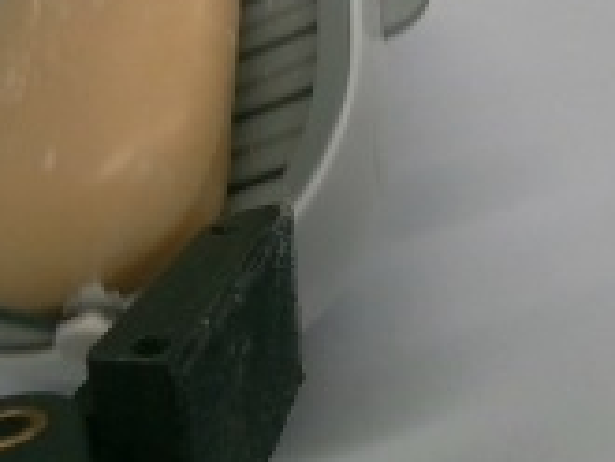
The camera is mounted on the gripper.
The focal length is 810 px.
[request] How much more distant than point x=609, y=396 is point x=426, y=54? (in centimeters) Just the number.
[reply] 5.8
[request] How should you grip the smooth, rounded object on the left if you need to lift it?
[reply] Grip it gently but firmly from its sides, since its glossy surface may be slippery.
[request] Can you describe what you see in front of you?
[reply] A smooth, peach-coloured object that looks like a bar of soap sits in a grey, ridged dish on a plain whitish surface. A dark, block-shaped part of my gripper reaches in at the bottom, close to the dish's edge. The right side of the view is mostly empty.
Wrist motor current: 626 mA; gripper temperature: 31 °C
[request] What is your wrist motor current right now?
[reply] It's 626 mA.
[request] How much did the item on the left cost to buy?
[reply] I can't tell from the photo.
